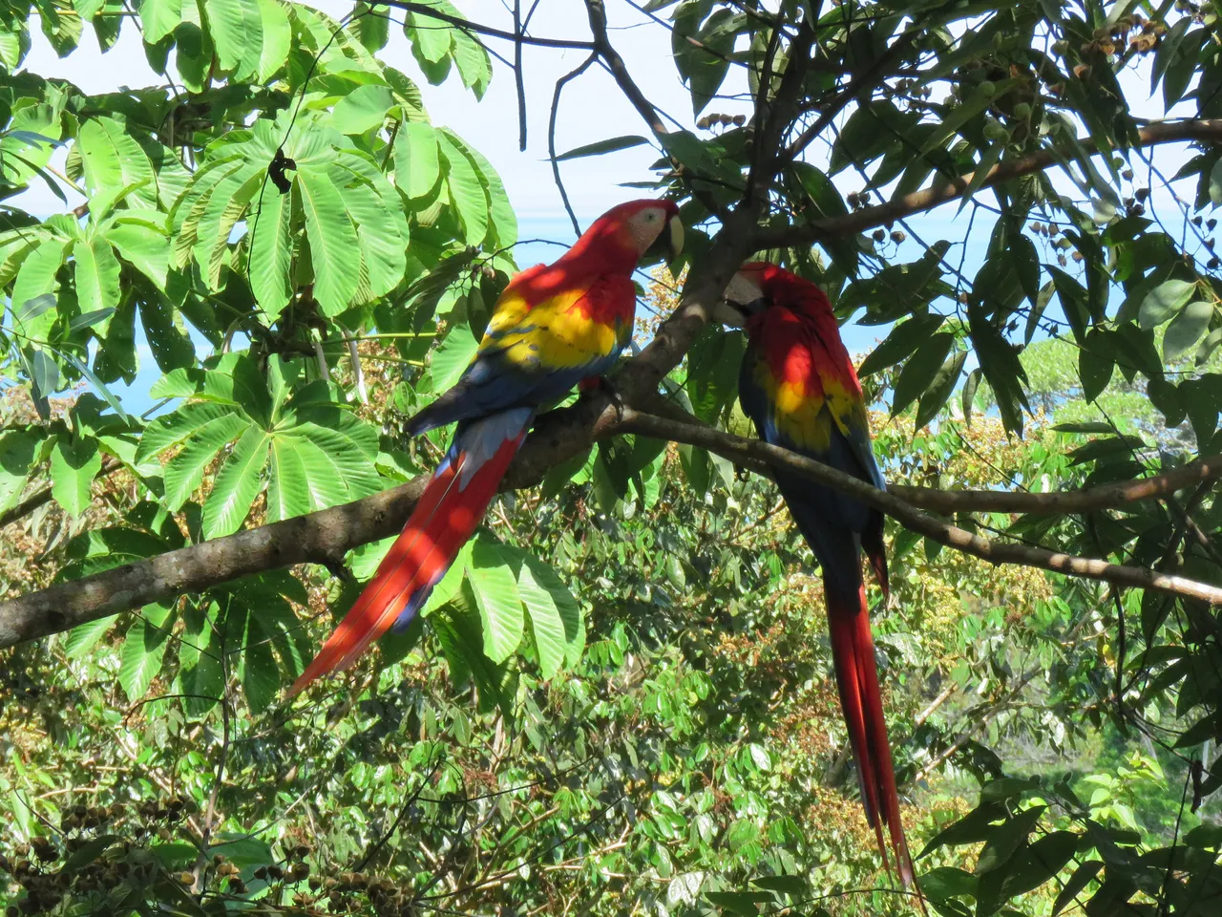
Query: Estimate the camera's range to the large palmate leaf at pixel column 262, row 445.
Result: Around 231 centimeters
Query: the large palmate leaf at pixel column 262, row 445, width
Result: Around 34 centimeters
